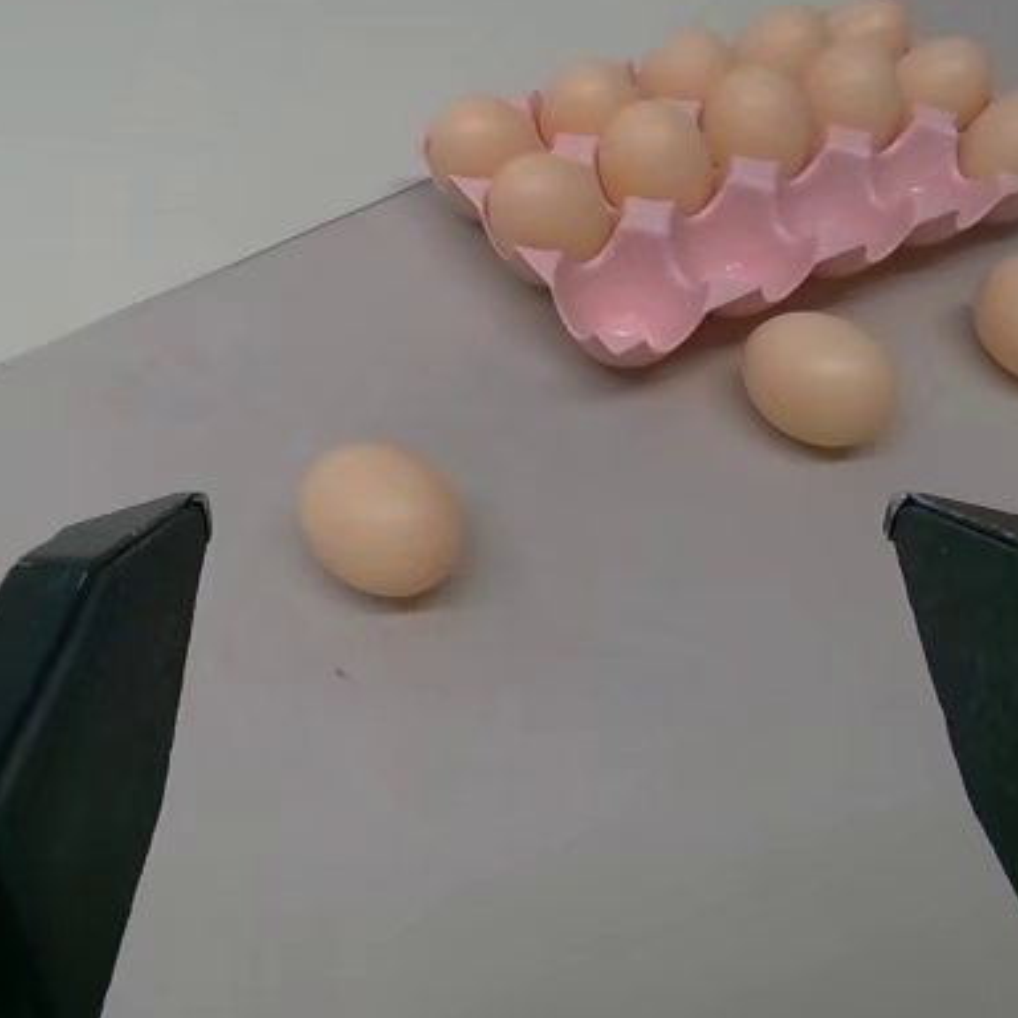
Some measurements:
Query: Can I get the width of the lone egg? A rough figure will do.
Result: 4 cm
